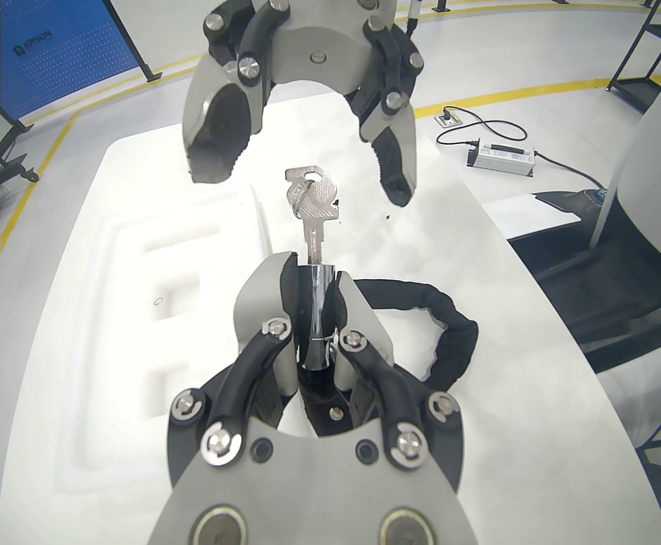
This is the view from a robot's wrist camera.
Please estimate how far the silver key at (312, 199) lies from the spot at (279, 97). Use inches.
81.5 inches.
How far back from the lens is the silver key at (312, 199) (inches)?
4.5 inches.
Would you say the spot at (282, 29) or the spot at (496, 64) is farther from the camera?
The spot at (496, 64).
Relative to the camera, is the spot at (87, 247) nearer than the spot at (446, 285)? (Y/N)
N.
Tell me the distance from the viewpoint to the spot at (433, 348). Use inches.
9.3 inches.
